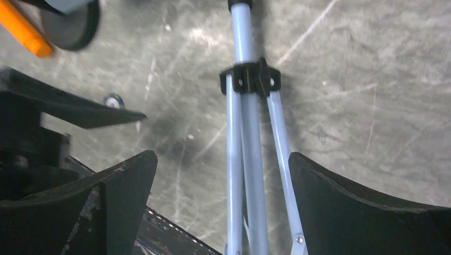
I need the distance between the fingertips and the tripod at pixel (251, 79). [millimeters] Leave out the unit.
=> 98
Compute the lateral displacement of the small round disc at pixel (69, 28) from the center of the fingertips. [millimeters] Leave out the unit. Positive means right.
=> -230
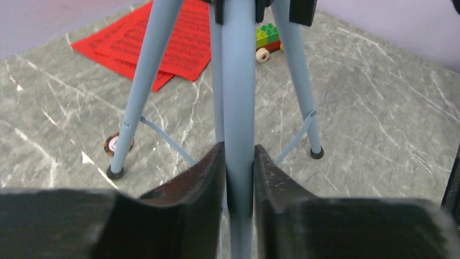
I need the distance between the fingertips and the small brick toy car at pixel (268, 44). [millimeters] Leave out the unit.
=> 393
